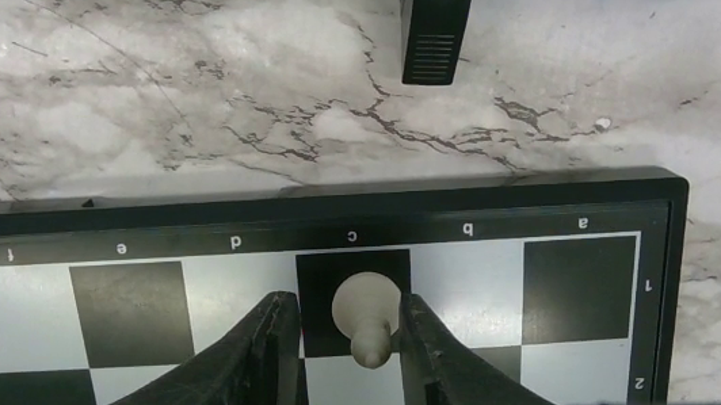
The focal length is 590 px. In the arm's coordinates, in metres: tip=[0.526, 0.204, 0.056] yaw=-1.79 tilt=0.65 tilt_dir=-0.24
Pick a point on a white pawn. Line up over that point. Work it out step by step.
White pawn: at (366, 300)
Going straight down, the gripper lands at: (348, 291)
Error right in the picture ≈ 0.006 m
Error up in the picture ≈ -0.002 m
Picture right, in the arm's axes = (cos(yaw), sin(yaw)) = (cos(-1.79), sin(-1.79)) = (-0.217, -0.976)
Picture up, in the arm's axes = (-sin(yaw), cos(yaw)) = (0.976, -0.217)
Move = error right × picture right + error up × picture up = 0.006 × (-0.217, -0.976) + (-0.002) × (0.976, -0.217) = (-0.003, -0.005) m
Target = tip + move = (0.526, 0.204) + (-0.003, -0.005) = (0.523, 0.199) m
Length of the move = √((-0.003)² + (-0.005)²) = 0.006 m
Lined up before moving (within 0.02 m)? 0.006 < 0.02, so yes
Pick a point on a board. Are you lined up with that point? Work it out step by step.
Board: at (19, 314)
Going straight down, the gripper lands at: (348, 291)
Error right in the picture ≈ -0.093 m
Error up in the picture ≈ -0.009 m
Picture right, in the arm's axes = (cos(yaw), sin(yaw)) = (cos(-1.79), sin(-1.79)) = (-0.217, -0.976)
Picture up, in the arm's axes = (-sin(yaw), cos(yaw)) = (0.976, -0.217)
Move = error right × picture right + error up × picture up = -0.093 × (-0.217, -0.976) + (-0.009) × (0.976, -0.217) = (0.011, 0.093) m
Target = tip + move = (0.526, 0.204) + (0.011, 0.093) = (0.537, 0.297) m
Length of the move = √(0.011² + 0.093²) = 0.094 m
Lined up (within 0.02 m)? 0.094 ≥ 0.02, so no
